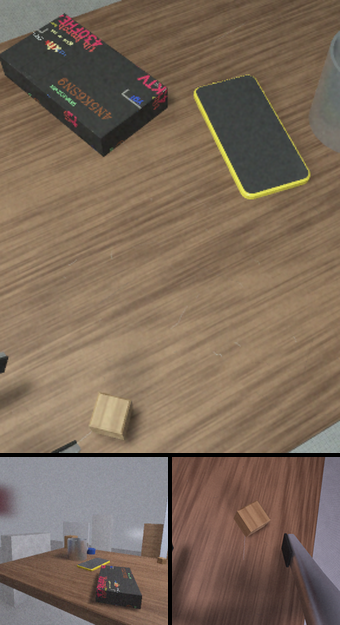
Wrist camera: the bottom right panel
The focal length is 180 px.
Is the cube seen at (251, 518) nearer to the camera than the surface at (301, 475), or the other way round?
cube seen at (251, 518)
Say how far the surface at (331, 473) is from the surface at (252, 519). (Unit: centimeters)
138.7
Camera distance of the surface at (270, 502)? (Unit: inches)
8.4
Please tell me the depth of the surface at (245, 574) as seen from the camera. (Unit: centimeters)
18.7
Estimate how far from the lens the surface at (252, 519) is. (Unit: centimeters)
17.5
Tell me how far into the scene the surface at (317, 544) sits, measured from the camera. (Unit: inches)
46.4
